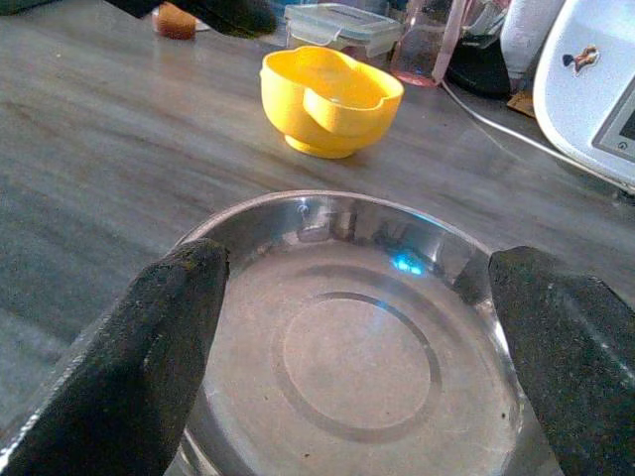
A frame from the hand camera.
For my lab report, what is the width of the yellow bowl seen at [331, 103] (m)? Answer in a sentence.
To grasp the yellow bowl seen at [331, 103], the gripper must open about 0.094 metres.
Tell me: the yellow bowl seen at [331, 103] or the shallow metal dish seen at [360, 361], which is nearer the camera? Answer in a sentence.
Of the yellow bowl seen at [331, 103] and the shallow metal dish seen at [360, 361], nearest the camera position is the shallow metal dish.
